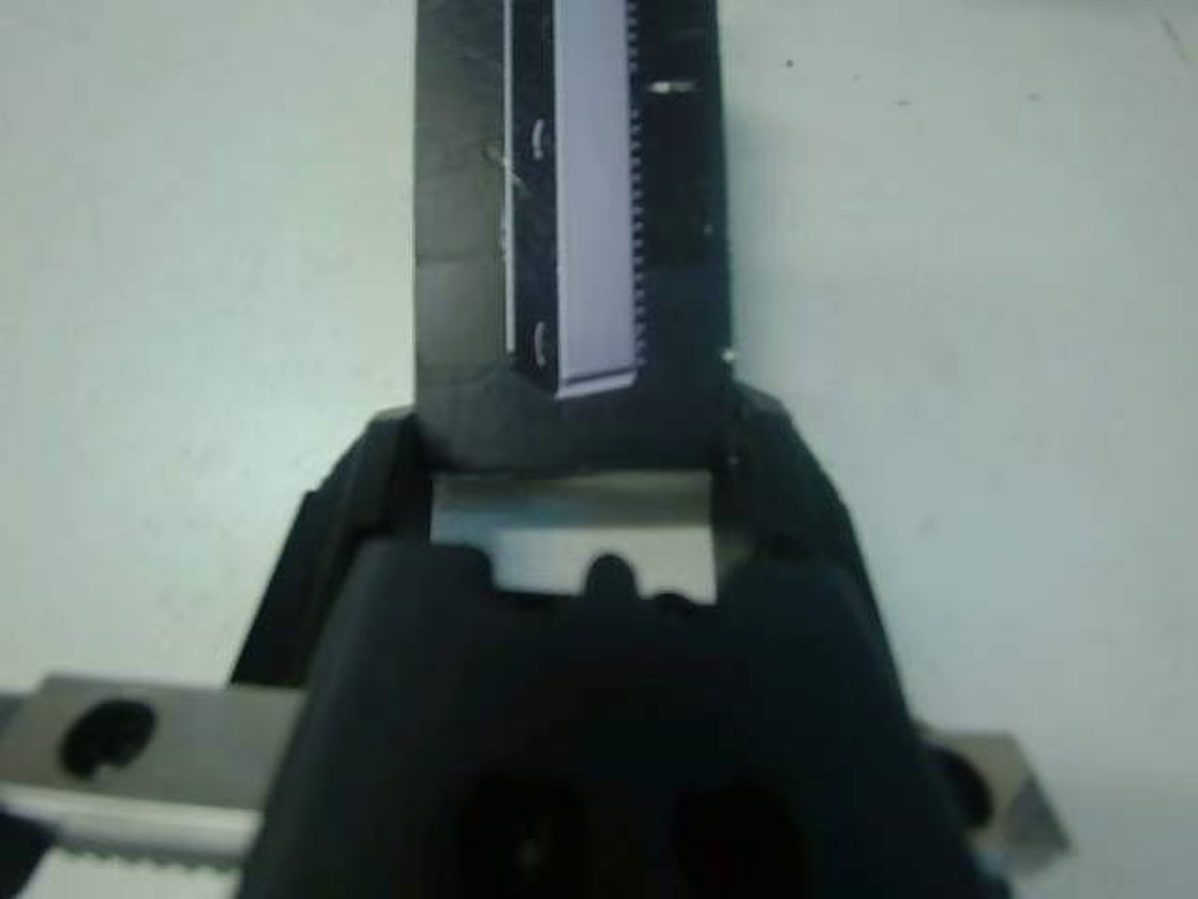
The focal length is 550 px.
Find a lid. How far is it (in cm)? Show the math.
Location: (571, 208)
Edges: (416, 237), (725, 234)
Apparent size = sqrt((725 - 416)^2 + (237 - 234)^2) = 309 px
Physical size ≈ 5.6 cm
Distance = focal length * physical size / apparent size = 550 * 5.6 / 309 = 10.0 cm
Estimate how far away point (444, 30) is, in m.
0.106
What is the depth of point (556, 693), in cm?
4.6
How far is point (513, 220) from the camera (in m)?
0.099
